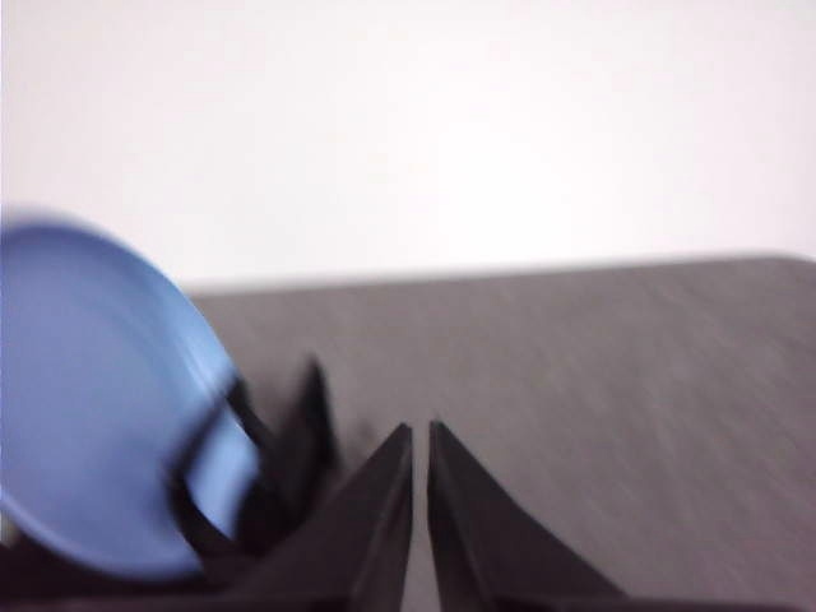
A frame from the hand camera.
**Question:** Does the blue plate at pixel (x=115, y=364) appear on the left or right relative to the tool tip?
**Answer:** left

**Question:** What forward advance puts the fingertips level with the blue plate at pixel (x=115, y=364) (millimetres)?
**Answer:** around 213 millimetres

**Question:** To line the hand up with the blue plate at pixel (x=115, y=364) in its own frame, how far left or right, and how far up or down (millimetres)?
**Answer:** left: 186 millimetres; down: 90 millimetres

